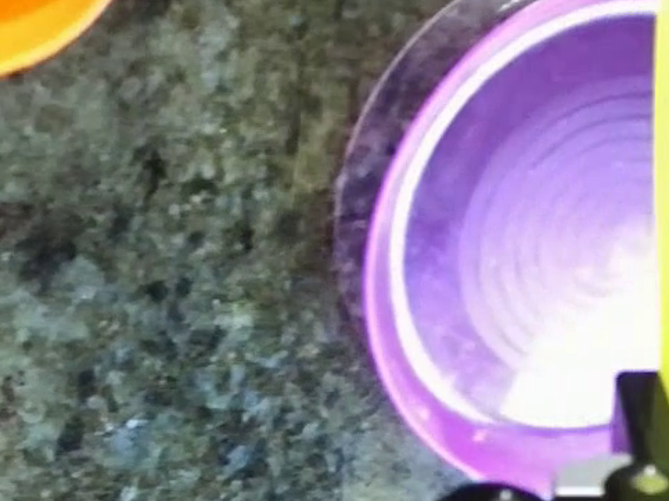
Q1. What's the z-distance of the point at (64, 292) from the camera?
A1. 316 millimetres

Q2. Distance of the point at (81, 465) from the lens?
A2. 338 millimetres

Q3. Compute the depth of the point at (345, 4) in camera coordinates.
A3. 300 millimetres

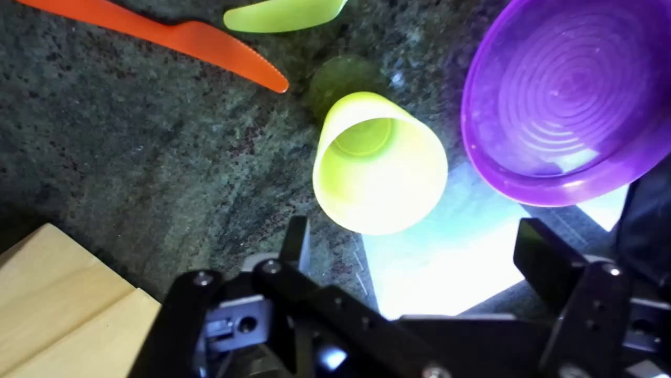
Q4. What's the z-distance of the orange knife at pixel (209, 48) from the camera?
A4. 253 millimetres

Q5. Distance of the purple plate at pixel (571, 89) from the lens?
A5. 289 millimetres

Q6. Compute the depth of the point at (273, 327) in camera coordinates.
A6. 117 millimetres

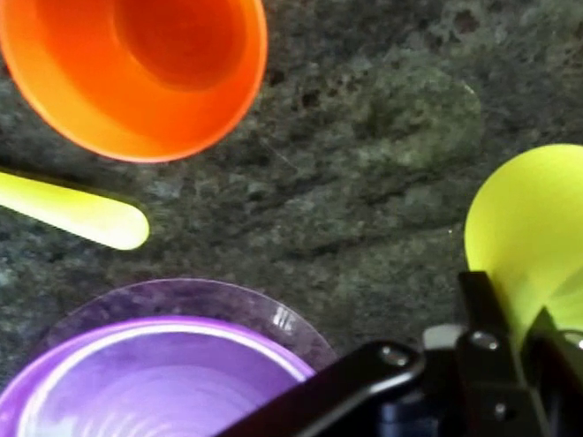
Q7. What's the z-distance of the point at (306, 367) from the camera?
A7. 319 millimetres

Q8. Distance of the point at (561, 200) from the lens?
A8. 152 millimetres

Q9. Compute the depth of the point at (541, 358) in camera coordinates.
A9. 127 millimetres

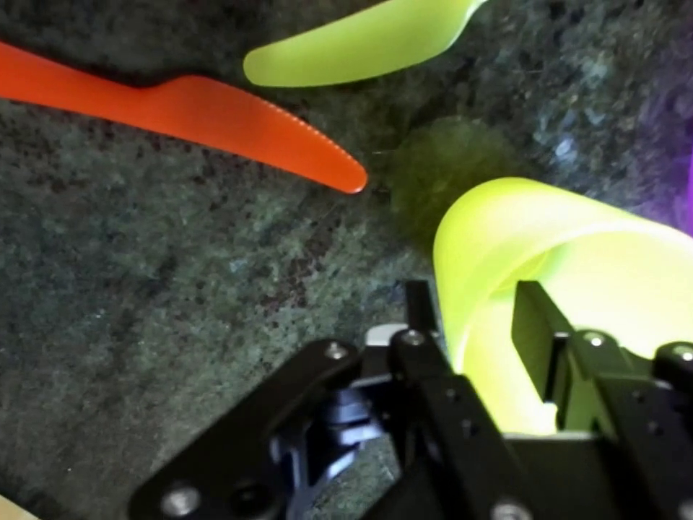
Q10. What's the z-distance of the point at (193, 347) from the camera?
A10. 228 millimetres

Q11. Distance of the green cup at pixel (603, 289) from the lens?
A11. 185 millimetres

Q12. Compute the depth of the point at (132, 58) in camera coordinates.
A12. 183 millimetres

